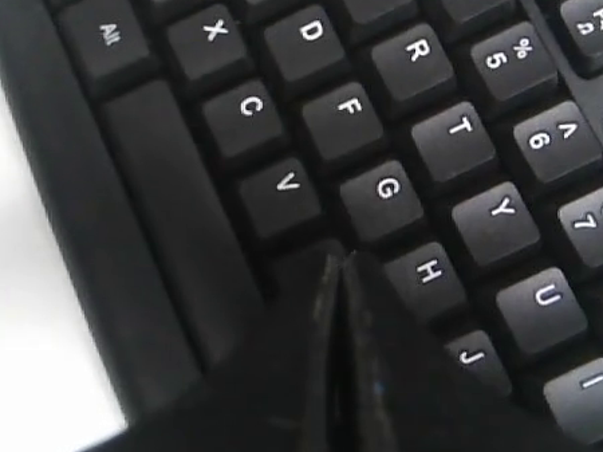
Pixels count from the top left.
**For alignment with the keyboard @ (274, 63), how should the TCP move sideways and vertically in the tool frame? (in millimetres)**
Left 14 millimetres, up 41 millimetres

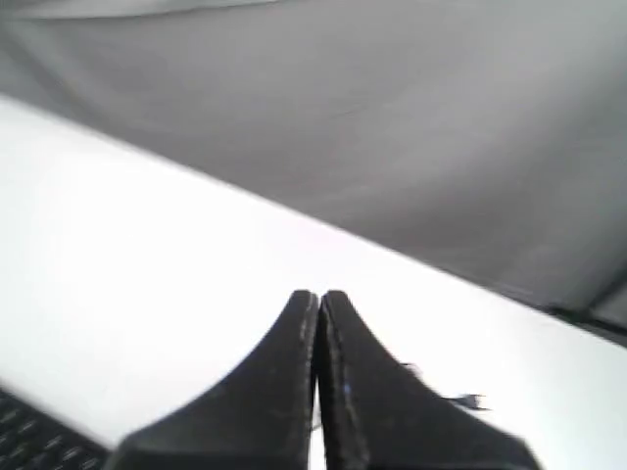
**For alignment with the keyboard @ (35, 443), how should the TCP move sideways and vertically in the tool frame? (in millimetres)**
Left 242 millimetres, down 263 millimetres

